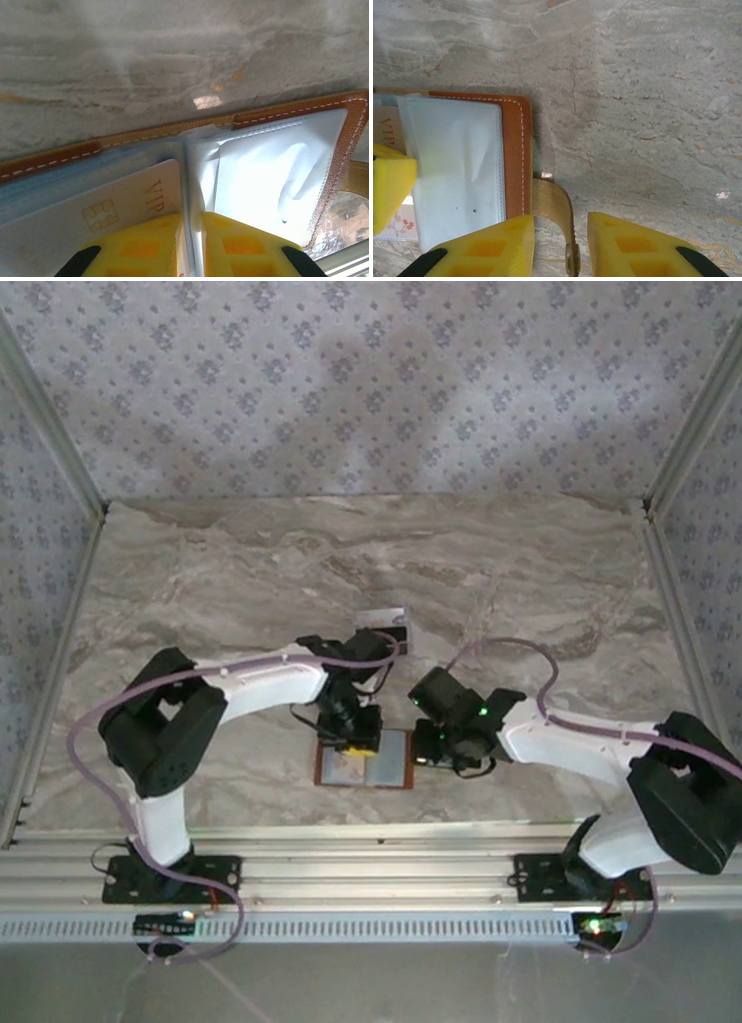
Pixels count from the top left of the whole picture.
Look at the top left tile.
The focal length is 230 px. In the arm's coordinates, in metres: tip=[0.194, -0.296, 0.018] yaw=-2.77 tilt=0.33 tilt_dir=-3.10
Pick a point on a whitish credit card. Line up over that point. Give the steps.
Whitish credit card: at (112, 202)
Where the gripper would land: (190, 223)
Error right in the image ≈ -0.027 m
Error up in the image ≈ 0.024 m
Image right, in the arm's axes = (cos(yaw), sin(yaw)) = (cos(-2.77), sin(-2.77)) = (-0.932, -0.363)
Image up, in the arm's axes = (-sin(yaw), cos(yaw)) = (0.363, -0.932)
Move = error right × image right + error up × image up = -0.027 × (-0.932, -0.363) + 0.024 × (0.363, -0.932) = (0.034, -0.013) m
New position = tip + move = (0.194, -0.296) + (0.034, -0.013) = (0.228, -0.309) m
Distance to move = √(0.034² + (-0.013)²) = 0.036 m
Lined up before the move (within 0.02 m)? 0.036 ≥ 0.02, so no
